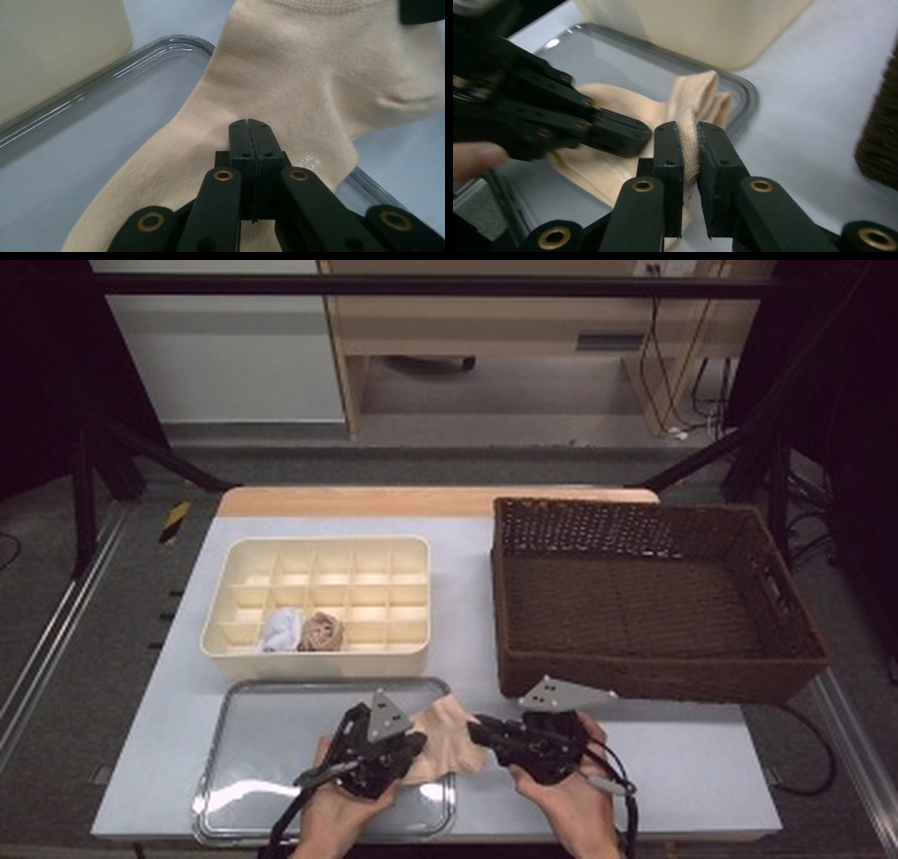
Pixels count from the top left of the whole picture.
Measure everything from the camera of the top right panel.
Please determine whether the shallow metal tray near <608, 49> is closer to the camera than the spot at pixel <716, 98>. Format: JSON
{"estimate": false}
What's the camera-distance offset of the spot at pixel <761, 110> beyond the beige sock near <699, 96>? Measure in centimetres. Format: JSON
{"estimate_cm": 6.8}
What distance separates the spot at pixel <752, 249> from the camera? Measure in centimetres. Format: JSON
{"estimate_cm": 6.3}
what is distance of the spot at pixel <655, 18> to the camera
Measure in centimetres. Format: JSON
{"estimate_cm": 24.1}
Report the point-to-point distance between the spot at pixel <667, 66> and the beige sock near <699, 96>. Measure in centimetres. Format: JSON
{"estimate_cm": 13.9}
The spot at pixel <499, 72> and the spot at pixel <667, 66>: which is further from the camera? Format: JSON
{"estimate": "spot at pixel <667, 66>"}
